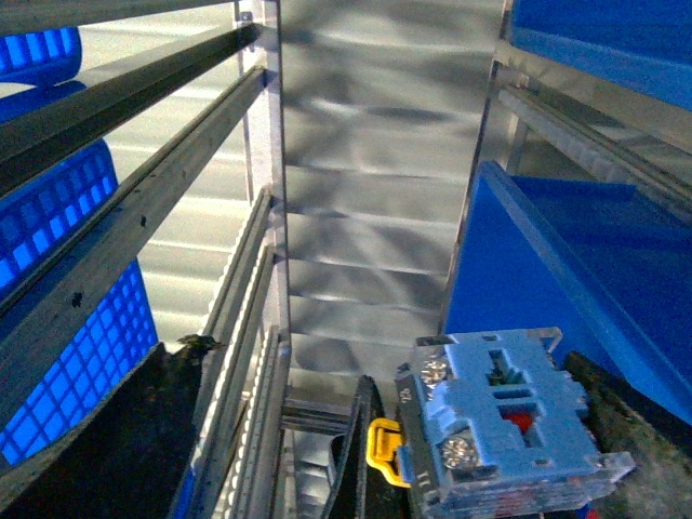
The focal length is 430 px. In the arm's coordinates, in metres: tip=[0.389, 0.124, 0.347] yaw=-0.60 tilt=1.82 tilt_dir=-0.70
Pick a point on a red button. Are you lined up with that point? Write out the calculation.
Red button: pixel (522, 421)
Where the gripper would land if lowered straight down: (423, 368)
Gap right in the image ≈ -0.010 m, ignoring height (the point only appears right of the landing spot because of the viewpoint)
Gap up in the image ≈ 0.002 m
Image right, in the arm's axes = (cos(yaw), sin(yaw)) = (cos(-0.60), sin(-0.60)) = (0.825, -0.565)
Image up, in the arm's axes = (-sin(yaw), cos(yaw)) = (0.565, 0.825)
Move = gap right · image right + gap up · image up = -0.010 · (0.825, -0.565) + 0.002 · (0.565, 0.825) = (-0.007, 0.007) m
Goal = tip + move = (0.389, 0.124) + (-0.007, 0.007) = (0.382, 0.131) m
Length of the move = √((-0.007)² + 0.007²) = 0.010 m
Lined up (within 0.02 m)? 0.010 < 0.02, so yes
